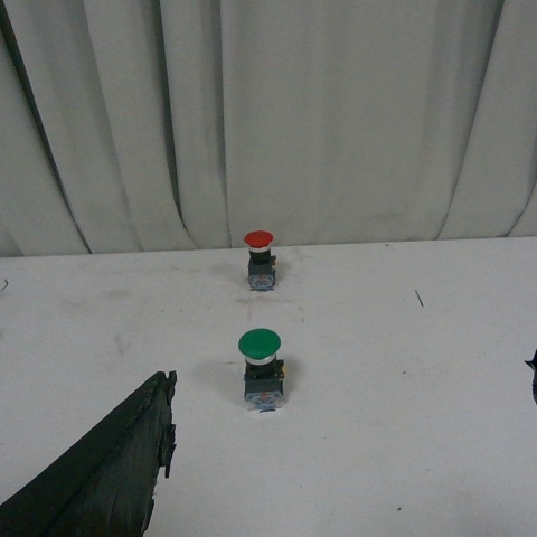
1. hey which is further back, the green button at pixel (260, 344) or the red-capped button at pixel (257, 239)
the red-capped button
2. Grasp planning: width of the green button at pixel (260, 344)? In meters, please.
0.038 meters
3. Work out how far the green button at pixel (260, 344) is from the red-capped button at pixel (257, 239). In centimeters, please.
21.3 centimeters
